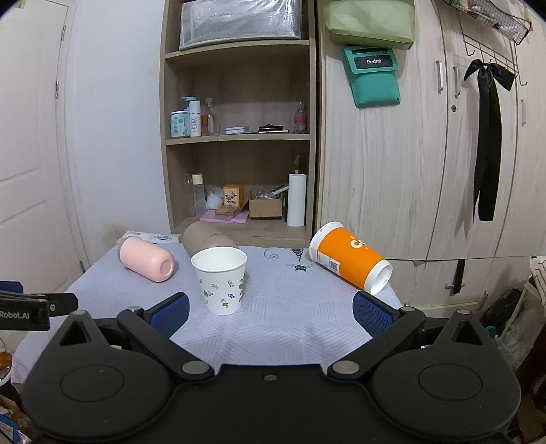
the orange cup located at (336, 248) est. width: 7 centimeters
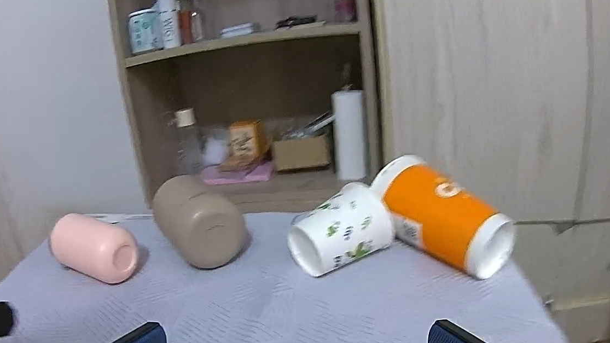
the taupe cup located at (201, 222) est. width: 7 centimeters
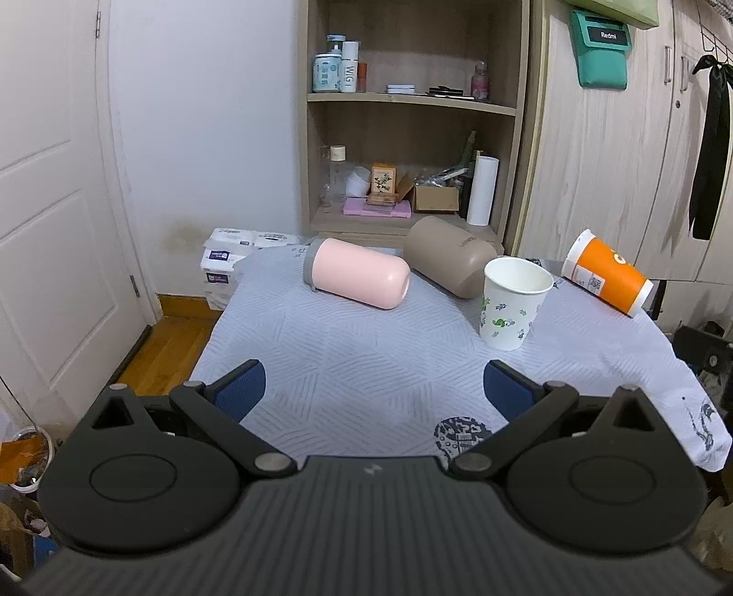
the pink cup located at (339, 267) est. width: 6 centimeters
